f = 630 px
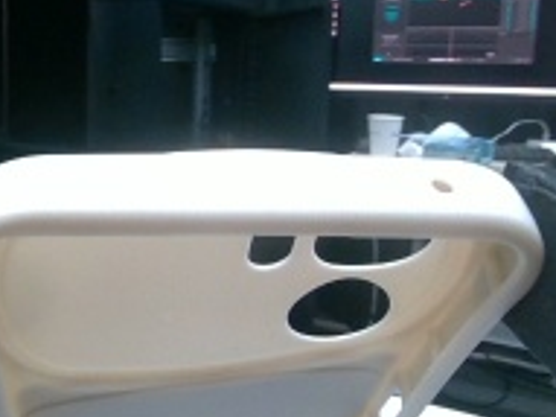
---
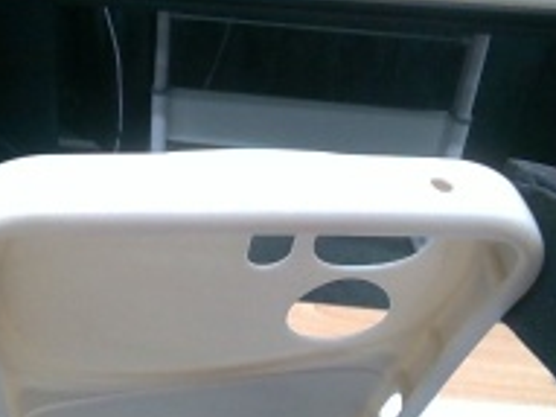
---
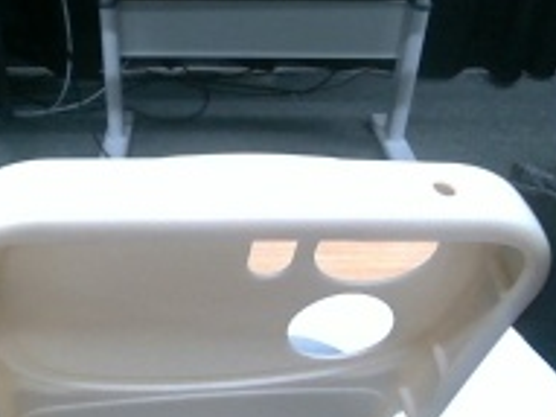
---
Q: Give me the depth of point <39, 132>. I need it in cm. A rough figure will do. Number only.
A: 169
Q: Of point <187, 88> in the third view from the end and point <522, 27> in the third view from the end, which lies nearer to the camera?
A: point <522, 27> in the third view from the end
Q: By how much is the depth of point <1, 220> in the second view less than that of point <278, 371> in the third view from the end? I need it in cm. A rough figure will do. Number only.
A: 3
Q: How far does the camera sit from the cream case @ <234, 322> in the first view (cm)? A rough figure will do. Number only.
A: 9
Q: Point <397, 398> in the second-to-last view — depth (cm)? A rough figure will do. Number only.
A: 12
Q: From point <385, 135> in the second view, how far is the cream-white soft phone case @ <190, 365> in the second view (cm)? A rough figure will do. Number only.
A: 165
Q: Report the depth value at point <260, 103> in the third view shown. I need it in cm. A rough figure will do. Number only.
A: 190
